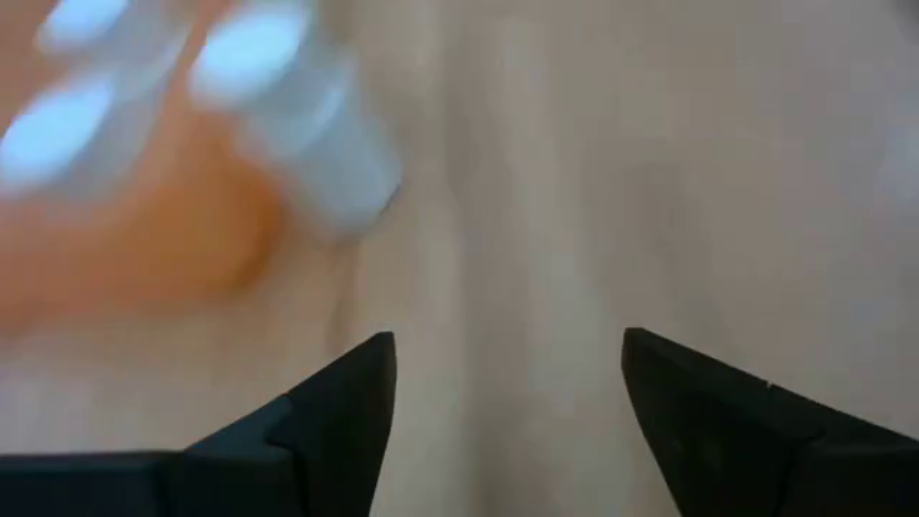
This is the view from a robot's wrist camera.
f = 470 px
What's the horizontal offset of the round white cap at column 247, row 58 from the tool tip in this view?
Estimate: 7.1 centimetres to the left.
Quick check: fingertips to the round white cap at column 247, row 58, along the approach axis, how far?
4.6 centimetres from the fingertips.
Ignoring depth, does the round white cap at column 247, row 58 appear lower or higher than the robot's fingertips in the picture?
In the picture, the round white cap at column 247, row 58 appears higher than the robot's fingertips.
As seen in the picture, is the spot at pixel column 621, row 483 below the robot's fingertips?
Yes.
